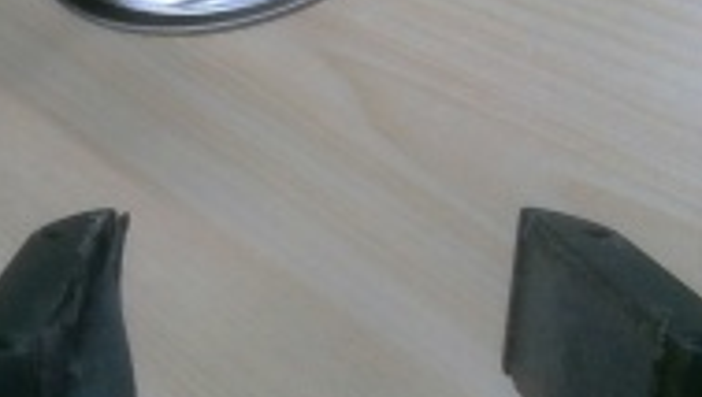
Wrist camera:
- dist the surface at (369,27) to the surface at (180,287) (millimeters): 110
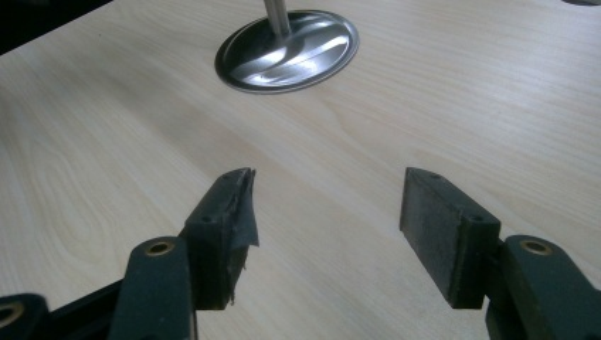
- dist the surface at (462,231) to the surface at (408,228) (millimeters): 26
